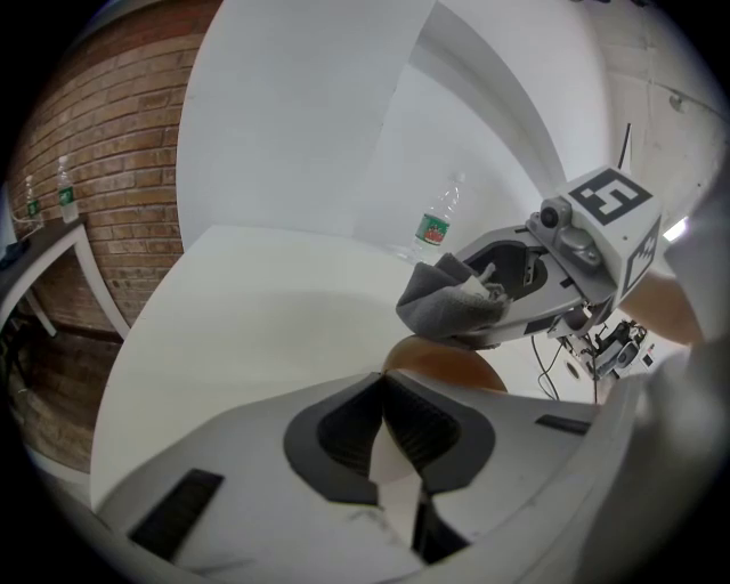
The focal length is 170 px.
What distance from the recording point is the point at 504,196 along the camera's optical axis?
0.70 m

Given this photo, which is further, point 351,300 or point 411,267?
point 411,267

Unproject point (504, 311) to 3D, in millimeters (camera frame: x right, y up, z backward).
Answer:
(75, -13, -84)

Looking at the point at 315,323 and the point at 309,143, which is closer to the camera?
the point at 315,323

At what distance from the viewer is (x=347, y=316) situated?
8.12 inches

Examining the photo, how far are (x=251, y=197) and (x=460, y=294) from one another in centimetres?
39.3

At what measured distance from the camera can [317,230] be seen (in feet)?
1.23

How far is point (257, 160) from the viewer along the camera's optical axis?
24.0 cm

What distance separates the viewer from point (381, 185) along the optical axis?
49.9cm

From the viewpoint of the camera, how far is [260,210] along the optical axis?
11.85 inches

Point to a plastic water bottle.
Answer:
[436, 225]

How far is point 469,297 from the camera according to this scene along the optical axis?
0.308ft

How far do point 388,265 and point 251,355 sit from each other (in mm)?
288

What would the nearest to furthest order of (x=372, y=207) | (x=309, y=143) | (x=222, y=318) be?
(x=222, y=318), (x=309, y=143), (x=372, y=207)

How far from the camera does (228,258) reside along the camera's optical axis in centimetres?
21.3

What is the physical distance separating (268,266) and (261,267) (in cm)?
1.0

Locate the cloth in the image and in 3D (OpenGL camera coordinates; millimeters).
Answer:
(448, 302), at (48, -9, -103)

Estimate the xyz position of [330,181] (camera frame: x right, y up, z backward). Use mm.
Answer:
(-88, 223, -317)

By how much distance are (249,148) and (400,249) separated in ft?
1.35
